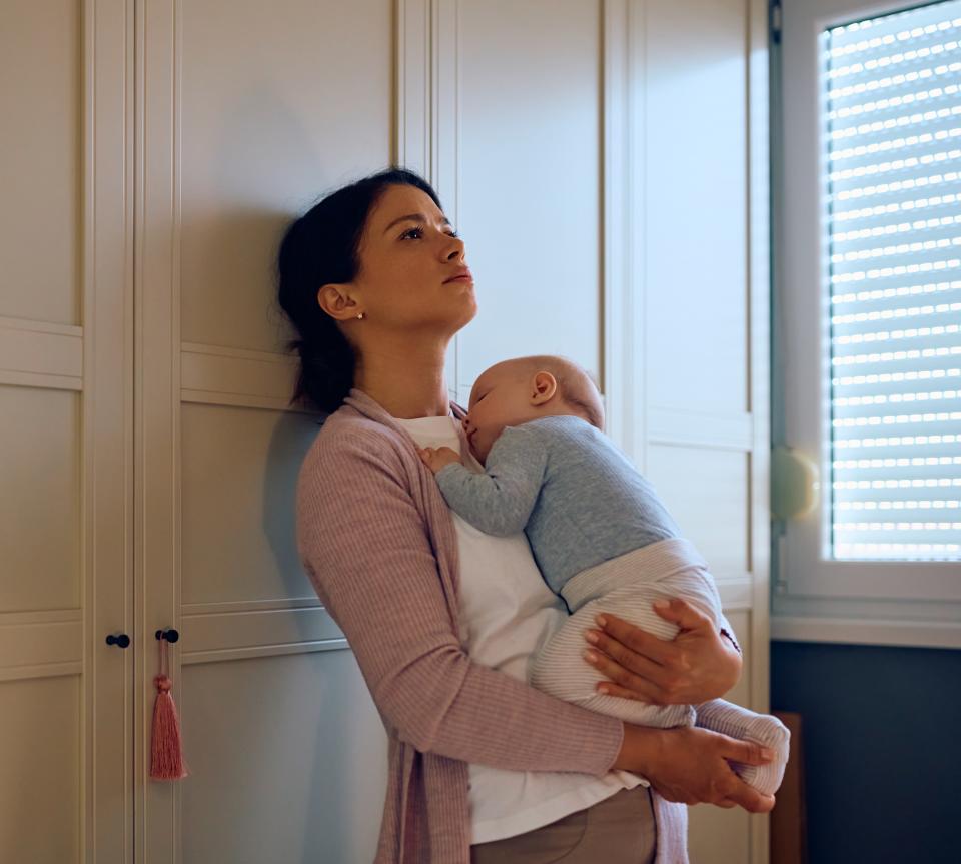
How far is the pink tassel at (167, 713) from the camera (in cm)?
141.3
